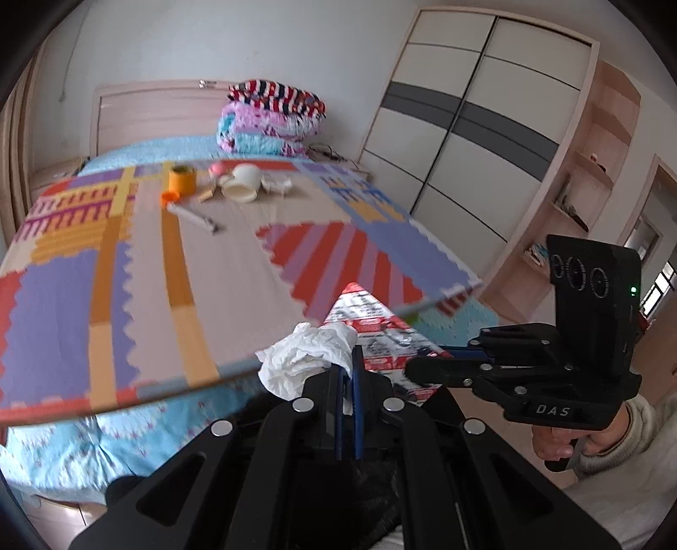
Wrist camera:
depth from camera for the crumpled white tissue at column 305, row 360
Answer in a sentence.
From the look of it, the crumpled white tissue at column 305, row 360 is 4.9 in from the camera.
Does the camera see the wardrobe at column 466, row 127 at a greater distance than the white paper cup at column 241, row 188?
yes
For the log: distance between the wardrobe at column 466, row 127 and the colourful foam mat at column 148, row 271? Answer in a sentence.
The segment joining the wardrobe at column 466, row 127 and the colourful foam mat at column 148, row 271 has a length of 80.5 in.
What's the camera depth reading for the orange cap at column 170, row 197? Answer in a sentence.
Seen from the camera, the orange cap at column 170, row 197 lies at a depth of 11.9 in.
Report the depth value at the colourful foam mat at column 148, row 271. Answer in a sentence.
The camera depth at the colourful foam mat at column 148, row 271 is 8.4 in.
